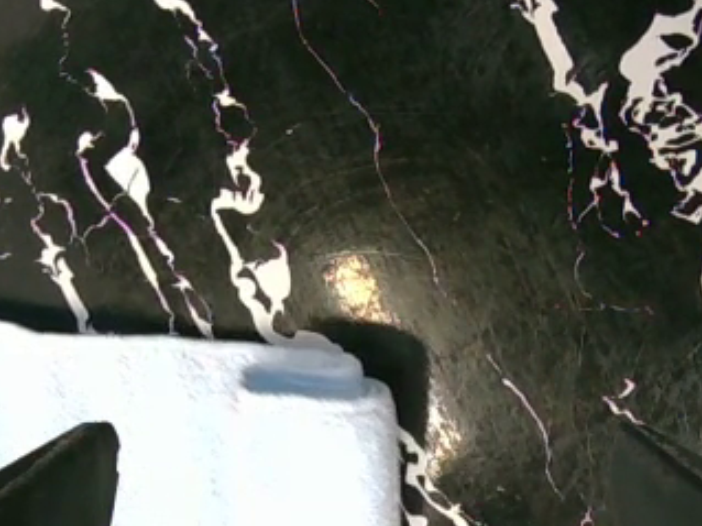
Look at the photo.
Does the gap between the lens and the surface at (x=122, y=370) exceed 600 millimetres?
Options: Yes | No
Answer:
No
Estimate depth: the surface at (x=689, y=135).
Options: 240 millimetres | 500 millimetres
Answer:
240 millimetres
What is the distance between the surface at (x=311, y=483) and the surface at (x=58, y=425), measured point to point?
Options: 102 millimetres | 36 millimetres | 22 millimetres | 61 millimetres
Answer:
102 millimetres
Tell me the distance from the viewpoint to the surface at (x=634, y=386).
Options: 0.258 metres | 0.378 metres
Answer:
0.258 metres
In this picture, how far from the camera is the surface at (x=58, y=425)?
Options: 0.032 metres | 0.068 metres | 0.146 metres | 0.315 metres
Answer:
0.315 metres
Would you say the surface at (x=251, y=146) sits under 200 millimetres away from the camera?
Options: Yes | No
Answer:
No
